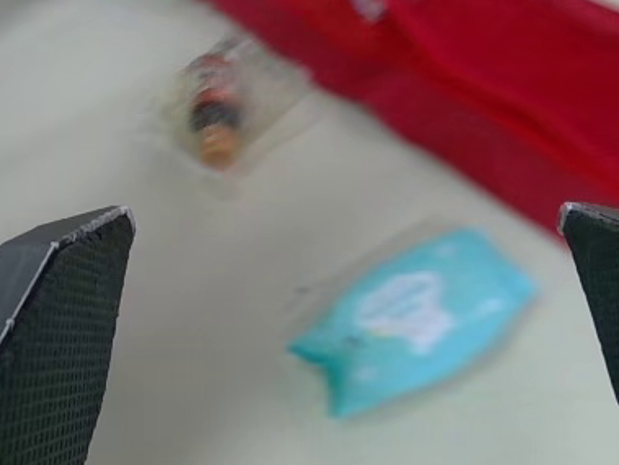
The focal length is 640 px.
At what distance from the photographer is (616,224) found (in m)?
0.09

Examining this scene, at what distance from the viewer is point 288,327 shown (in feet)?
0.89

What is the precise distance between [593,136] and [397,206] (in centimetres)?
11.2

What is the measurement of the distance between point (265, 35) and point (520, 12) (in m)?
0.15

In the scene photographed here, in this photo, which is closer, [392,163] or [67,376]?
[67,376]

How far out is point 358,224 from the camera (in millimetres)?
299

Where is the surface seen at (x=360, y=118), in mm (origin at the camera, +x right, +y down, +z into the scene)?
(26, -60, 334)

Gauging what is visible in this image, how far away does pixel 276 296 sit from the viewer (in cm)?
27.8

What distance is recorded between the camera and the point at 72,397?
0.07 metres

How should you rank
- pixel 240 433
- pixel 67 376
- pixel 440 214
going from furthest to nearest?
pixel 440 214, pixel 240 433, pixel 67 376

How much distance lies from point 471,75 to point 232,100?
0.13m

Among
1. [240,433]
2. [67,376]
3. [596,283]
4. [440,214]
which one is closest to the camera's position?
[67,376]

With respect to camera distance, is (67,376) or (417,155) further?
(417,155)

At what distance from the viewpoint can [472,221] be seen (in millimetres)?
304

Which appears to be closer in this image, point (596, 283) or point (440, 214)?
point (596, 283)

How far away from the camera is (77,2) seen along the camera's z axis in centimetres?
37.0

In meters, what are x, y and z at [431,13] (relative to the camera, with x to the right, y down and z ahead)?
(0.071, -0.127, 0.365)

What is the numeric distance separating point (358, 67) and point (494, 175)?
9.2cm

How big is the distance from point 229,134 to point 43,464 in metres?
0.26

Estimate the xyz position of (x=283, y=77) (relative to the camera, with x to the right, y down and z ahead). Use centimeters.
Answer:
(-1.4, -8.5, 34.5)

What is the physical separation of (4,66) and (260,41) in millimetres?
144

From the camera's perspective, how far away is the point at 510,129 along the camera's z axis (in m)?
0.32

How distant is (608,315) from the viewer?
0.302ft
